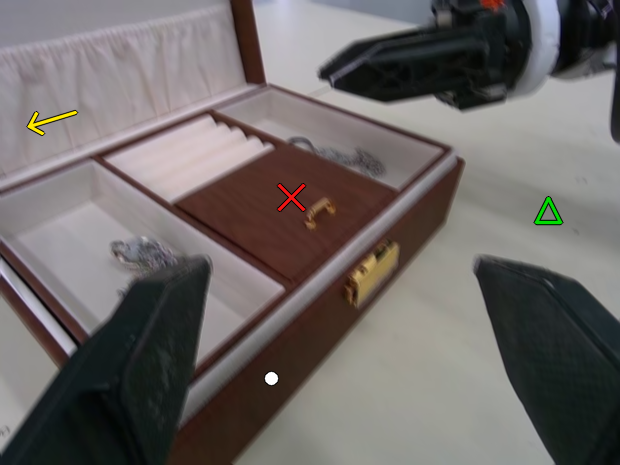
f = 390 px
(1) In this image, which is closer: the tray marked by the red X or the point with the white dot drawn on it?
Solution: Closer: the point with the white dot drawn on it
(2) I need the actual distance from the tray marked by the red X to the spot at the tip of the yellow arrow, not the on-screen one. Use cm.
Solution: Around 15.9cm.
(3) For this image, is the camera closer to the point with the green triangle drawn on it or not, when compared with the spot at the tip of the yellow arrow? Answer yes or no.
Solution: No
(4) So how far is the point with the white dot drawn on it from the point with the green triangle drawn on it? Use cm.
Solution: ~24.1cm
